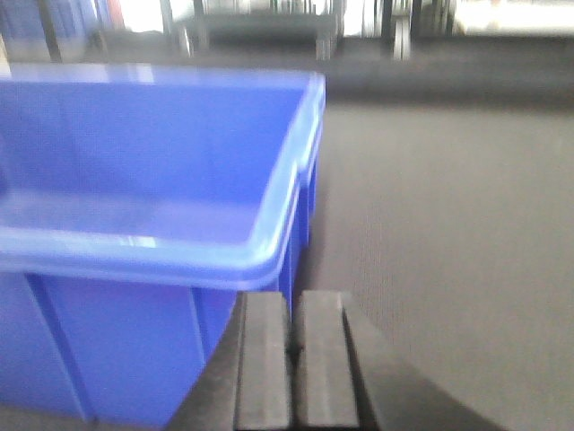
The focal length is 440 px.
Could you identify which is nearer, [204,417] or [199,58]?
[204,417]

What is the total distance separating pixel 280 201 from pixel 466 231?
347 millimetres

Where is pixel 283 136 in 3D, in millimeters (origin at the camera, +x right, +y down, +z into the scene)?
(-4, -78, 528)

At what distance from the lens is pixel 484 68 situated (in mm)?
893

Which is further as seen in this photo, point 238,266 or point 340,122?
point 340,122

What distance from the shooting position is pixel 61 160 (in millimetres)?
595

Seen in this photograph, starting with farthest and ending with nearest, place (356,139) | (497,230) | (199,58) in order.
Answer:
(199,58) > (356,139) > (497,230)

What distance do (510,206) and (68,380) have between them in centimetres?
53.4

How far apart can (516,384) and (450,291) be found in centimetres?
11.0

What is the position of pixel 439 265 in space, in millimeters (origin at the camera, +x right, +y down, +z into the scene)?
(165, 69, 483)

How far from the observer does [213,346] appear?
25.8 centimetres

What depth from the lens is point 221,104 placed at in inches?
20.60

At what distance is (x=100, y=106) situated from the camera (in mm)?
549

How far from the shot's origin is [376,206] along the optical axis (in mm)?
597

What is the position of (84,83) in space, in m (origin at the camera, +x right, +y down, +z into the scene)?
(-0.243, -0.143, 0.538)

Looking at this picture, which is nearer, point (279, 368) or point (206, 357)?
point (279, 368)

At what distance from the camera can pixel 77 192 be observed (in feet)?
2.02

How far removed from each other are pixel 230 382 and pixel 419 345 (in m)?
0.34

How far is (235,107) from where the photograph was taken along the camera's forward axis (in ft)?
1.71

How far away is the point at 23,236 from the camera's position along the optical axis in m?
0.24

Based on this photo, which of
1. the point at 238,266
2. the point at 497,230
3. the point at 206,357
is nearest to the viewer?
the point at 238,266

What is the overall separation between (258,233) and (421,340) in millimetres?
227

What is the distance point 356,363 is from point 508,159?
2.355ft
